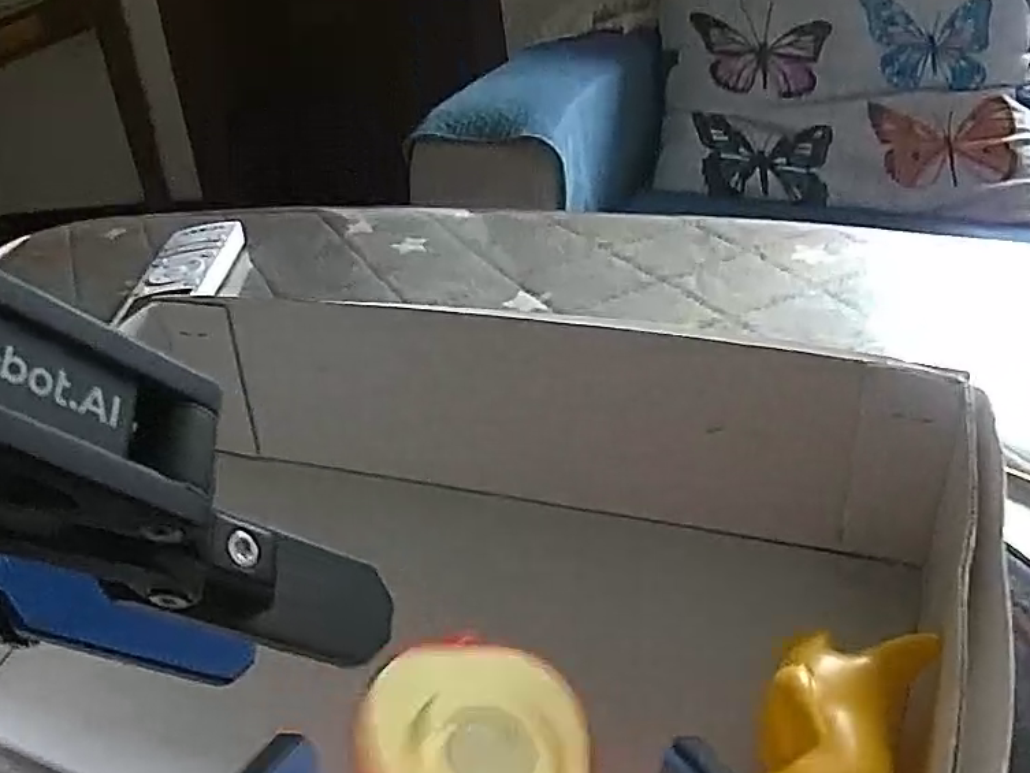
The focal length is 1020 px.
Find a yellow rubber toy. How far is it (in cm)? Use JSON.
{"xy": [475, 764], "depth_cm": 21.7}
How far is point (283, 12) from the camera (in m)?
2.218
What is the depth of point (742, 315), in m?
0.443
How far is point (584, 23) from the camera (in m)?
1.571
